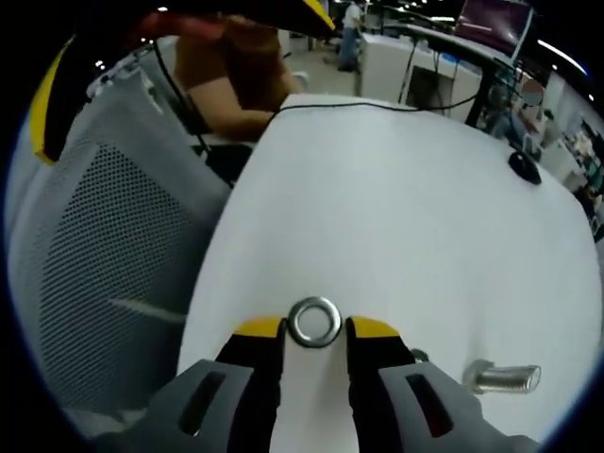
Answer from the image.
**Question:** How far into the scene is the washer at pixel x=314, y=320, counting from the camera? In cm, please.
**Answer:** 12.6 cm.

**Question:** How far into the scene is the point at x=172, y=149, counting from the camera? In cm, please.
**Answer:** 13.0 cm.

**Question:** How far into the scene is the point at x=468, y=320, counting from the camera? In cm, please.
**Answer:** 11.2 cm.

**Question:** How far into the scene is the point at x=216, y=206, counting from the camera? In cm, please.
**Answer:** 18.4 cm.

